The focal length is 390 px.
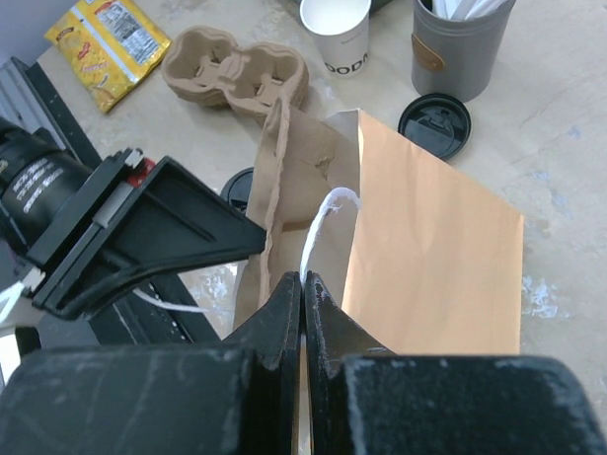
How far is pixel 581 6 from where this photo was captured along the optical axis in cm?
52.0

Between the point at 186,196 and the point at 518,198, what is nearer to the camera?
the point at 186,196

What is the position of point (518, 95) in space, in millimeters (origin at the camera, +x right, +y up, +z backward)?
(286, 176, -511)

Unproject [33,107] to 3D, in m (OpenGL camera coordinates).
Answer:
(-0.502, 0.223, -0.721)

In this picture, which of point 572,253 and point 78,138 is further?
point 78,138

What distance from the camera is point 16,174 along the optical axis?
20.7 centimetres

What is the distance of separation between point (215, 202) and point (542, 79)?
49.4cm

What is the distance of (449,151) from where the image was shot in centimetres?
50.8

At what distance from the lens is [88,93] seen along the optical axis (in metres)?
0.70

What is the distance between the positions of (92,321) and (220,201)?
1.498 ft

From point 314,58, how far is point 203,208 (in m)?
0.45

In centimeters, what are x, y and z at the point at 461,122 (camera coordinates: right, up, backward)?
(20.9, 13.8, -51.1)

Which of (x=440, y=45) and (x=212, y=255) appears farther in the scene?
(x=440, y=45)

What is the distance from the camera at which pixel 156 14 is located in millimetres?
707

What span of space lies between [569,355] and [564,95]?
1.070ft

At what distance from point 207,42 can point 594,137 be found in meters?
0.54

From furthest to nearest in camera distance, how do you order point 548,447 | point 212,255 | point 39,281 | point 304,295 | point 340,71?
point 340,71, point 212,255, point 39,281, point 304,295, point 548,447

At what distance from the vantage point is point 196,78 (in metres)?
0.60

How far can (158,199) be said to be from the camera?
21.8 centimetres

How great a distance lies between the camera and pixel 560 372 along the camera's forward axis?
32mm

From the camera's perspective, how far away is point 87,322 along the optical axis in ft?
1.89

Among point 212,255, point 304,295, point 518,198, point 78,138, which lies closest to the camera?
point 304,295

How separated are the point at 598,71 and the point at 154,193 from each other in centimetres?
56.9
